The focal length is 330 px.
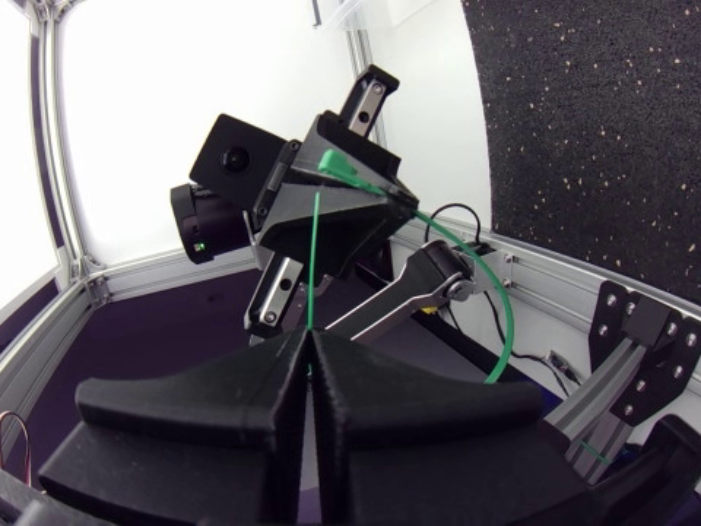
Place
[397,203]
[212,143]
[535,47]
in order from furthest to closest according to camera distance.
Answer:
1. [535,47]
2. [212,143]
3. [397,203]

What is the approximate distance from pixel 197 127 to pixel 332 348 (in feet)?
2.317

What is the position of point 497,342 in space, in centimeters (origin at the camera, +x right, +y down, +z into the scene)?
(27.6, 14.9, 56.6)

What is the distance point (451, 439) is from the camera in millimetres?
42

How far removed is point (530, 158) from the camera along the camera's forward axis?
39.0 cm

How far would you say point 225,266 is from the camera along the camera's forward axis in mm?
698

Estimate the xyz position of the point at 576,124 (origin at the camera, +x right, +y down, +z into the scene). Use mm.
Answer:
(275, -157, 304)

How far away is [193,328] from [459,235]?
247.7cm

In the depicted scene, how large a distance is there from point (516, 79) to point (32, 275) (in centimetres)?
86.8

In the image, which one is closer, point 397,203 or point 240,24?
point 397,203

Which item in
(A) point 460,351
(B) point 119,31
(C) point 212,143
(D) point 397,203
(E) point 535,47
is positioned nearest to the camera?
(D) point 397,203

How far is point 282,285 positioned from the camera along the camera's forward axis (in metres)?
0.172

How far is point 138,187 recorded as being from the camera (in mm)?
606

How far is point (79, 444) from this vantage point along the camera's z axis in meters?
0.030

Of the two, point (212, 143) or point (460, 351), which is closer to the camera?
point (212, 143)

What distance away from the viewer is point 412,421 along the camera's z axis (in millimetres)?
41

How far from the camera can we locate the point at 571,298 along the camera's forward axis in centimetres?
35.9

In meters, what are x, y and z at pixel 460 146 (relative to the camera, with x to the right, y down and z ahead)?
(0.196, -0.198, 0.533)

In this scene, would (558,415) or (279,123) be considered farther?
(279,123)

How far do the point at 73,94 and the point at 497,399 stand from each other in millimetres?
859

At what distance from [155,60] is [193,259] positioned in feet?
2.010

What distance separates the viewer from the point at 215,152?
16.8 cm

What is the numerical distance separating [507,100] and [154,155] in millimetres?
684
